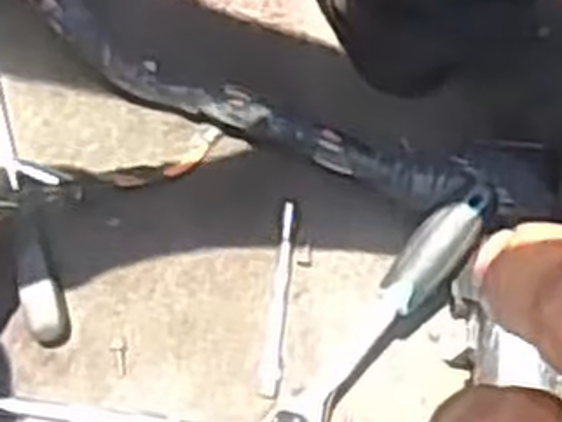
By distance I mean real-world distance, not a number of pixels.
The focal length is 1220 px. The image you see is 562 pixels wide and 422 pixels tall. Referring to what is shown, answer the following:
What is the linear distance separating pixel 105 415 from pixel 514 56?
338mm

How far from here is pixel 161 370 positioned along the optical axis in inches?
28.92

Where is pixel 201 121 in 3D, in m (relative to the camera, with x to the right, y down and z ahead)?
(-0.049, -0.056, 0.758)

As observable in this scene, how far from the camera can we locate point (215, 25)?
2.570 ft

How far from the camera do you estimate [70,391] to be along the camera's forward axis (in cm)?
72.4

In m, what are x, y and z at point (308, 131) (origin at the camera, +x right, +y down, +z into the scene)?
(0.016, -0.047, 0.726)

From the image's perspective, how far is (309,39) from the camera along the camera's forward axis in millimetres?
784

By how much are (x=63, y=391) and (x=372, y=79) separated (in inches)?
10.84

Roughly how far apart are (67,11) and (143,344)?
206 mm

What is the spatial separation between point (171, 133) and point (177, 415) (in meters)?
0.176

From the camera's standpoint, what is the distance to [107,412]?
722 millimetres

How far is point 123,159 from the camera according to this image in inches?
29.84

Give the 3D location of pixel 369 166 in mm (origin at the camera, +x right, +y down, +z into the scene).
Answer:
(51, -26, 721)

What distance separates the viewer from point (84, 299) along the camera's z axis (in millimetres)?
741

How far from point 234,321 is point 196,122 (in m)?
0.126

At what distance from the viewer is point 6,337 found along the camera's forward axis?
733mm

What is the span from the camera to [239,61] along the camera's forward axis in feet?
2.555

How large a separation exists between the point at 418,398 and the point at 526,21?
246mm
